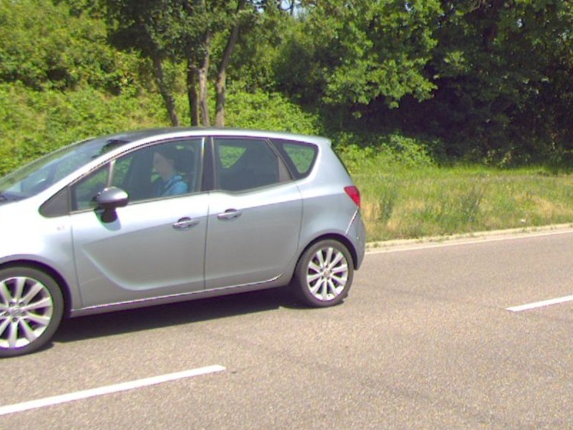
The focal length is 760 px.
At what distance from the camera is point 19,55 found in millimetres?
21574

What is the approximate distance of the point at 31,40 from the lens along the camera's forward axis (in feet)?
71.9

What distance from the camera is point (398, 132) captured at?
26.7 m

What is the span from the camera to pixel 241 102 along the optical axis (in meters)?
24.3

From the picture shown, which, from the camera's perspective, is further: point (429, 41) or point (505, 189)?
point (429, 41)

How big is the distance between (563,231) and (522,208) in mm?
1391

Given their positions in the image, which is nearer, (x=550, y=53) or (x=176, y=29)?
(x=176, y=29)

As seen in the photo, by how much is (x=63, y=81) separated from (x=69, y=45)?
1.01m

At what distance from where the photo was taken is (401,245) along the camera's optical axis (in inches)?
438

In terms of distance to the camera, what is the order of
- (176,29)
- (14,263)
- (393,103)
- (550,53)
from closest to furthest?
(14,263) < (176,29) < (393,103) < (550,53)

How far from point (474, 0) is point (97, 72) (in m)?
12.8

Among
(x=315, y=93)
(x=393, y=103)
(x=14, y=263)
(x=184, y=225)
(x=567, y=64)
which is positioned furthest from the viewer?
(x=567, y=64)

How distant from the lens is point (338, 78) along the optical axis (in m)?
22.4

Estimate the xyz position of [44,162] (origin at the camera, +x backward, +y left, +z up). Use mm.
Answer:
(-7102, 2105, 460)

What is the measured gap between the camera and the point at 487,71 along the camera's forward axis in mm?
25521

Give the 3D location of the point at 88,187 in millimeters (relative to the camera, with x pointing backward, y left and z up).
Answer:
(-6004, 1456, 216)

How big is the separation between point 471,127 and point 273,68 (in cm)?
730

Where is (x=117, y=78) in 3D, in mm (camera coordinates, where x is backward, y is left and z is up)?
(-23178, 4904, 3895)

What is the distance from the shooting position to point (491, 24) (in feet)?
85.9

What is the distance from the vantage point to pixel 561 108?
35.4 meters

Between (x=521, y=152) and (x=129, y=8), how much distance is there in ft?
67.4

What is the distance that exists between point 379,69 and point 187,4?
12.0 m
